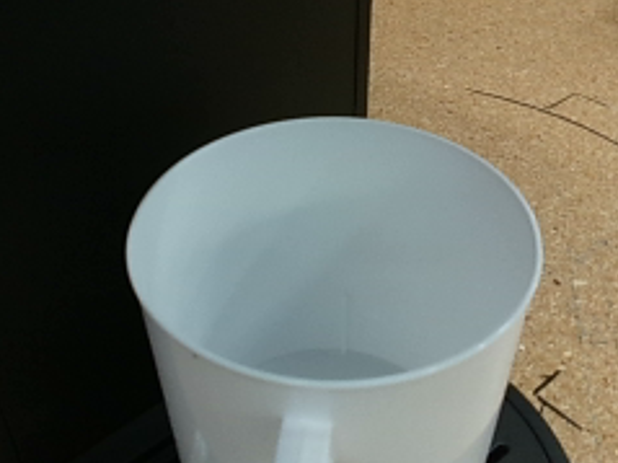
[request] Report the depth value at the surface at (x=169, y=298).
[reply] 6.5 in
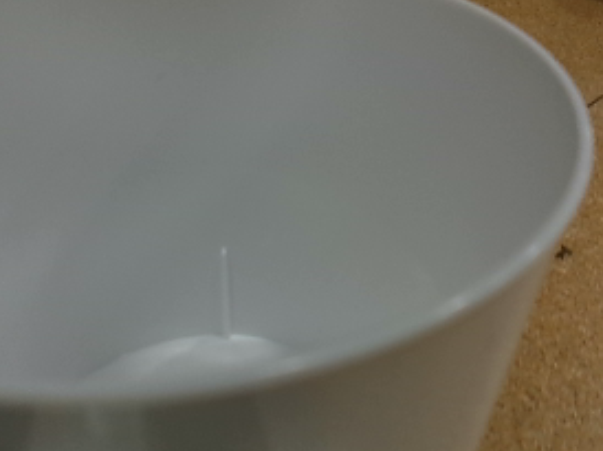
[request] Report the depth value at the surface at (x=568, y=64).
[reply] 14.6 in
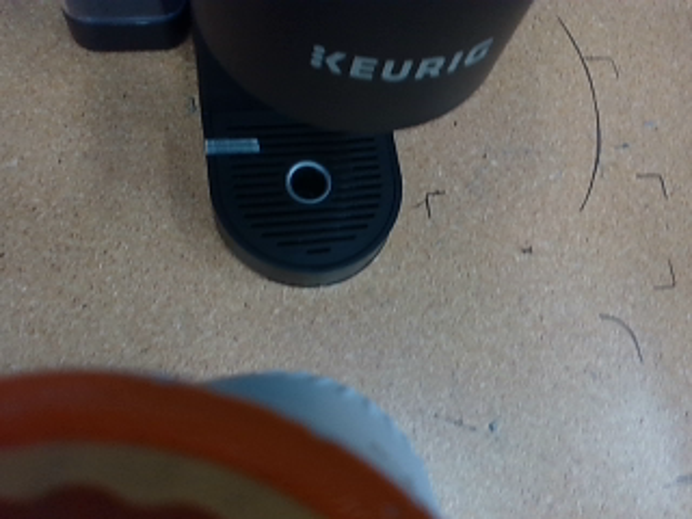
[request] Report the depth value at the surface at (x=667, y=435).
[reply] 16.7 in
